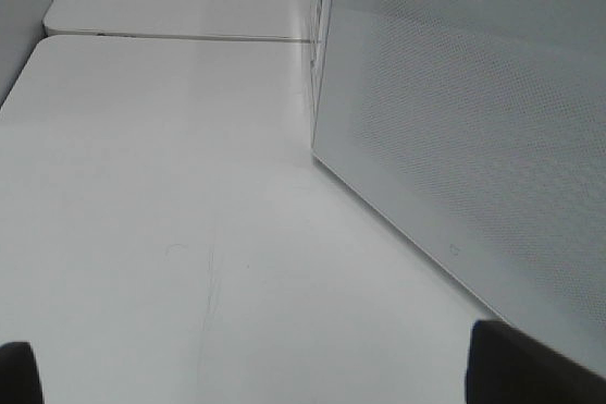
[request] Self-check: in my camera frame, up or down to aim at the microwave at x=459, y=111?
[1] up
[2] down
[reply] [1]
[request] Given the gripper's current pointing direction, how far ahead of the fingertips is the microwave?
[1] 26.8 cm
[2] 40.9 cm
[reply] [1]
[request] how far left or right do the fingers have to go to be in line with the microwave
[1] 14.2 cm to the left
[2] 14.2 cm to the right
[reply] [2]
